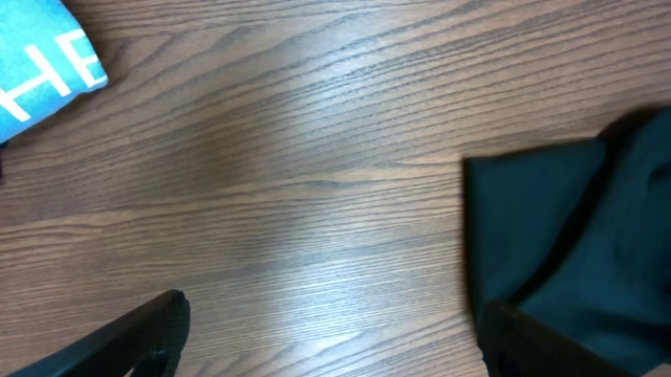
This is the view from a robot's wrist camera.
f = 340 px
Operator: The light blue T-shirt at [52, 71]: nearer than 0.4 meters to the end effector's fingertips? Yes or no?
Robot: yes
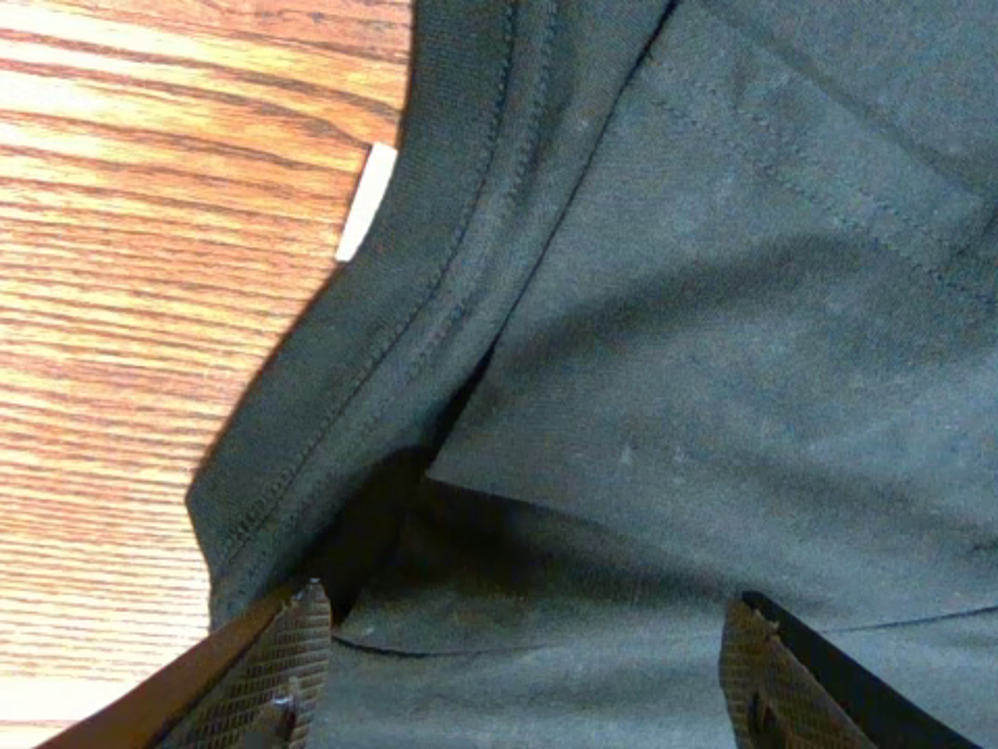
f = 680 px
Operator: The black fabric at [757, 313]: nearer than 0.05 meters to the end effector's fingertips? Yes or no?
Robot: no
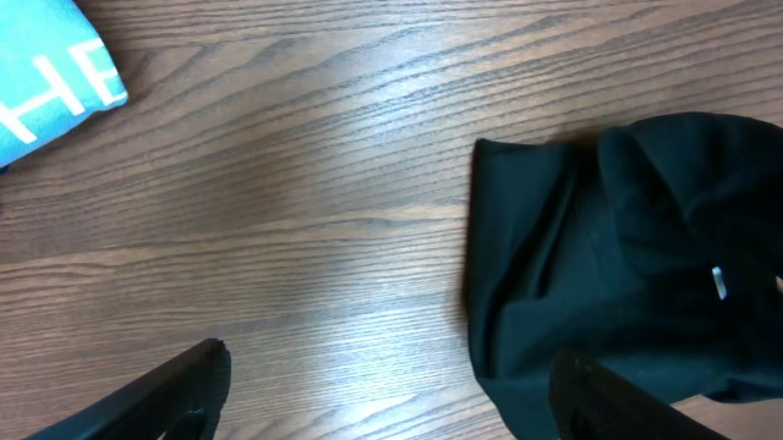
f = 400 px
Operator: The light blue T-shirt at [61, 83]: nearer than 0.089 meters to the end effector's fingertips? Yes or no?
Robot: no
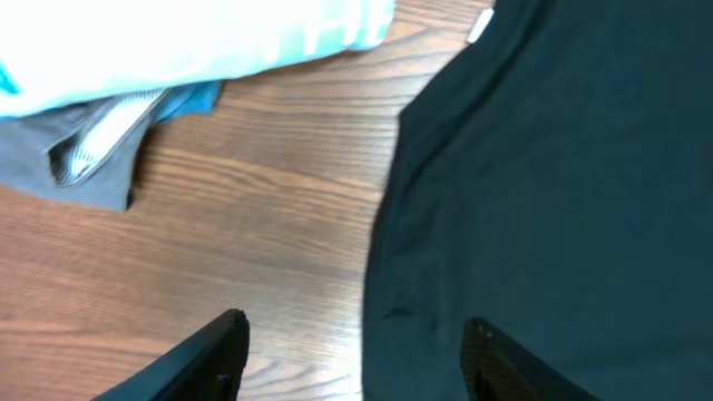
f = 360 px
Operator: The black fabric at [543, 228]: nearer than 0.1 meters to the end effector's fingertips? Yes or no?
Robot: no
